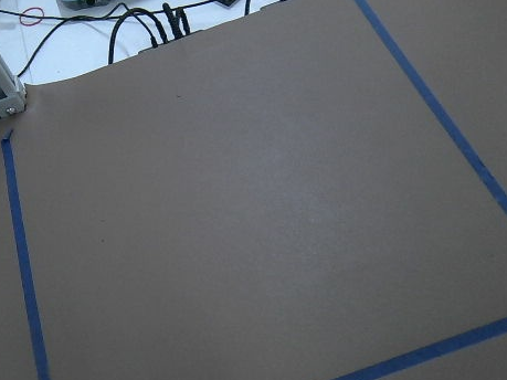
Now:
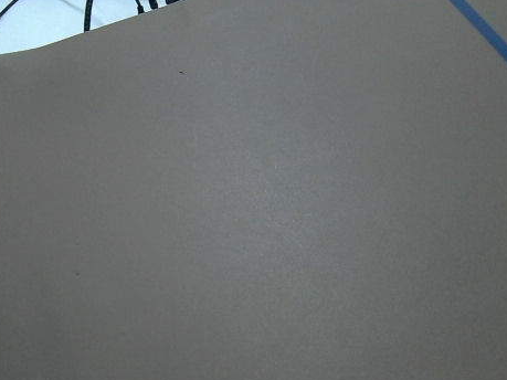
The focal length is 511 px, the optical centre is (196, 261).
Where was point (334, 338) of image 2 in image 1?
[270, 282]
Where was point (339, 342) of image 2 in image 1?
[274, 285]
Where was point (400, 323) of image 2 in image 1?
[315, 272]
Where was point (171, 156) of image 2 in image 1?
[169, 159]
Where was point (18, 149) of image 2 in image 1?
[61, 155]
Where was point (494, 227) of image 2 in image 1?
[387, 208]
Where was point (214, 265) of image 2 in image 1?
[195, 235]
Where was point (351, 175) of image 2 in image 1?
[293, 172]
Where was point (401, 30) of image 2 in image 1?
[341, 62]
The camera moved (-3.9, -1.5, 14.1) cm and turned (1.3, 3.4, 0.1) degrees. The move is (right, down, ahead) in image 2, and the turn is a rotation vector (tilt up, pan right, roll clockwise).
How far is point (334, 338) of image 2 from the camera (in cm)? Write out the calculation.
Same point in image 1: (270, 282)
Lens distortion: small
Corrected for the turn = (270, 282) rotated by (-1.3, -3.4, -0.1) degrees = (239, 293)
Disparity in x = 239 - 334 = -95 px
Pixels from centre = 239 - 196 = 43 px
Depth = (focal length × move right - pixels from centre × move ahead) / disparity = (511 × (-3.9) - 43 × 14.1) / (-95) = (-1992.9 - 606.3) / (-95) = -2599.2 / (-95) = 27.4 cm
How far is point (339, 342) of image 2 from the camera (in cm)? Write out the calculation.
Same point in image 1: (274, 285)
Lens distortion: small
Corrected for the turn = (274, 285) rotated by (-1.3, -3.4, -0.1) degrees = (243, 296)
Disparity in x = 243 - 339 = -96 px
Pixels from centre = 243 - 196 = 47 px
Depth = (focal length × move right - pixels from centre × move ahead) / disparity = (511 × (-3.9) - 47 × 14.1) / (-96) = (-1992.9 - 662.7) / (-96) = -2655.6 / (-96) = 27.7 cm
